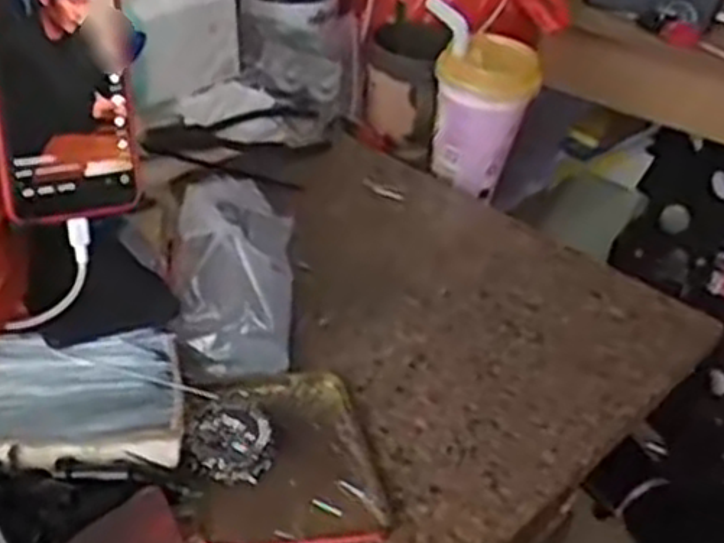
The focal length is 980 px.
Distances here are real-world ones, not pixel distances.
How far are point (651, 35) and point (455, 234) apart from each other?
0.406 meters

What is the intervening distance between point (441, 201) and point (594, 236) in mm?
469

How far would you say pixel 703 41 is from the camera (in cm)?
102.9

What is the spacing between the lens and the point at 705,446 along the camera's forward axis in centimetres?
147.6

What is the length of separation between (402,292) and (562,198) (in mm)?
526

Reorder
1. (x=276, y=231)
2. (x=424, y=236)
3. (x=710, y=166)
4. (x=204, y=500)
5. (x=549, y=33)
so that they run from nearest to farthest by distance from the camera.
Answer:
(x=204, y=500), (x=276, y=231), (x=424, y=236), (x=549, y=33), (x=710, y=166)

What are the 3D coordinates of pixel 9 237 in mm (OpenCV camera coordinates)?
(-197, -19, 529)

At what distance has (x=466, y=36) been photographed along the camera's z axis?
2.633 feet

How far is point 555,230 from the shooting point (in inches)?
47.50

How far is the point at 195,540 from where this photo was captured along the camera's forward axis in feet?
1.595

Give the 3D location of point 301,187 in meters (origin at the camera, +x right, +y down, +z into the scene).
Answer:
(-0.049, -0.067, 0.783)

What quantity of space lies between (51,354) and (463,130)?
0.429 m

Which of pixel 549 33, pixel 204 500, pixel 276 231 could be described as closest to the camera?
pixel 204 500

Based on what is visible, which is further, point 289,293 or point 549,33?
point 549,33

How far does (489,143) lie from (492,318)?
21.3 centimetres

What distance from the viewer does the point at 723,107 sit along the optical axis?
1027mm

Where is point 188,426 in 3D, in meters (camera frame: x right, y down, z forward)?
(-0.096, 0.086, 0.533)

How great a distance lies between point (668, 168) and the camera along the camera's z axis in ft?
4.296

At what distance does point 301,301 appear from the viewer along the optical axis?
2.190ft

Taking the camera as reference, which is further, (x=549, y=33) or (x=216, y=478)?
(x=549, y=33)

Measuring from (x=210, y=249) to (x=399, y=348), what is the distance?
0.143 m

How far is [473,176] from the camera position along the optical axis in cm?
86.9

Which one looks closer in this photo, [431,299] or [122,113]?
[122,113]
